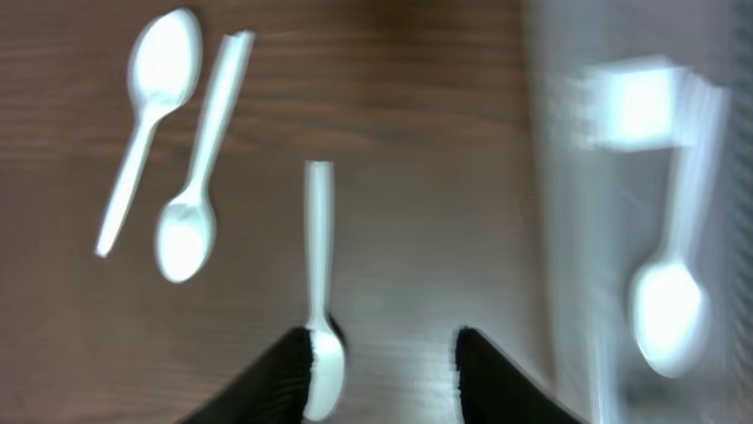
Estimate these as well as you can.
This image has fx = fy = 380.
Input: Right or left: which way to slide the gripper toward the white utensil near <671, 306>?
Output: Right, I think.
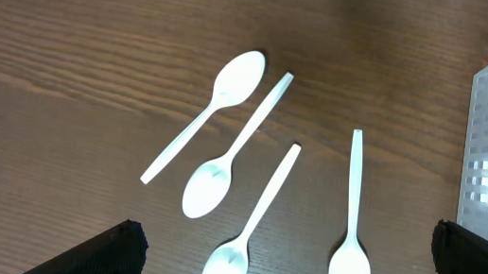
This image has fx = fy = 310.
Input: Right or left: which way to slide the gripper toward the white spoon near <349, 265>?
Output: Right, I think.
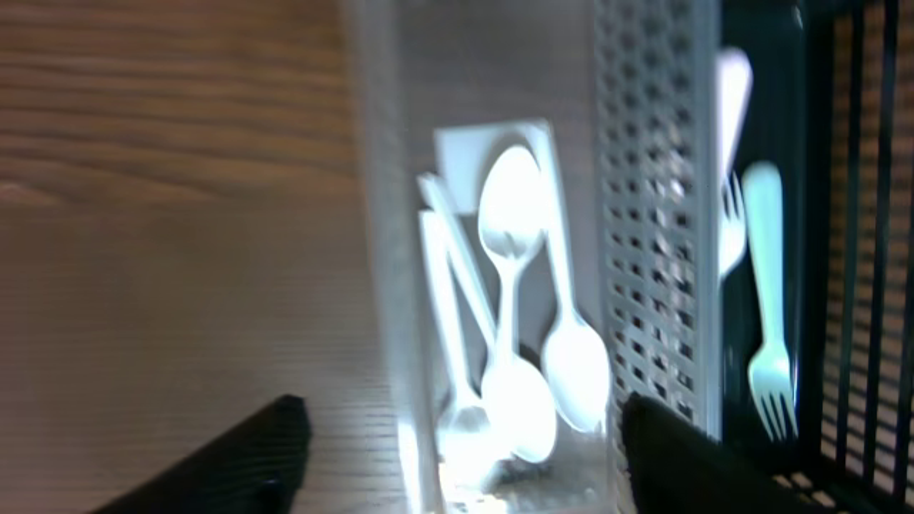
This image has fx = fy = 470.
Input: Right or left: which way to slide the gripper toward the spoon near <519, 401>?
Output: Right, I think.
